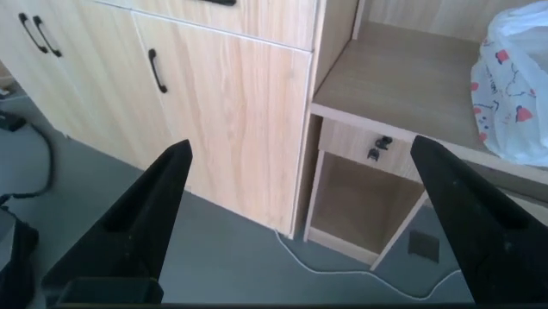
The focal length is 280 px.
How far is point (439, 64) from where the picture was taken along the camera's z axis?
0.71 m

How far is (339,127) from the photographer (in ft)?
2.04

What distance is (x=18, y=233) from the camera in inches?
33.58

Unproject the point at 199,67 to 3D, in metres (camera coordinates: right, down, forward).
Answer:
(-0.174, -0.202, 0.670)

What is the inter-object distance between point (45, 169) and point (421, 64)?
151.8cm

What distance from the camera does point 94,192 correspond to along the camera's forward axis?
3.926 feet

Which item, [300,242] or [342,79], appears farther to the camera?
[300,242]

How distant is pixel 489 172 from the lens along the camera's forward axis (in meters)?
0.58

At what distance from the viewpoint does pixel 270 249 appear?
1075 millimetres

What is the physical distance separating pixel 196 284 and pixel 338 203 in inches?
23.22

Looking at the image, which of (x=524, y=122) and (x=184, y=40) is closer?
(x=524, y=122)

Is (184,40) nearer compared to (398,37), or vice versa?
(184,40)

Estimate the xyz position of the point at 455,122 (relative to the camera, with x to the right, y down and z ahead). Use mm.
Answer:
(364, -63, 572)

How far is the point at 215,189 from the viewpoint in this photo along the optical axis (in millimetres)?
1043

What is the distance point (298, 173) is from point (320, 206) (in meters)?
0.34

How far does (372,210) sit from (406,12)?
0.66 metres

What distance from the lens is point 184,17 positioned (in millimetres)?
594

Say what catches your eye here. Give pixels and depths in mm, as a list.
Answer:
- bag [515,85]: 488 mm
